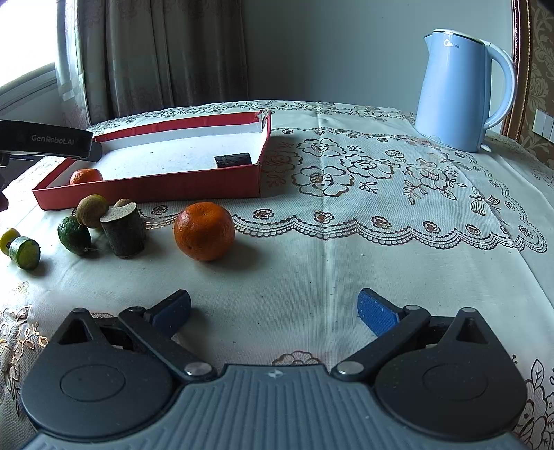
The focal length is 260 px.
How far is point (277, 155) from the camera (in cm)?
32.1
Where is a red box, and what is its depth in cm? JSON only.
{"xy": [185, 143], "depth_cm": 36.3}
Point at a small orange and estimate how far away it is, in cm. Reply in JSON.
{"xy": [204, 228], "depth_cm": 16.5}
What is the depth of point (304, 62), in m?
1.00
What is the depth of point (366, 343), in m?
0.13
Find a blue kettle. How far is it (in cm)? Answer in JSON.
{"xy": [453, 116], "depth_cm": 35.4}
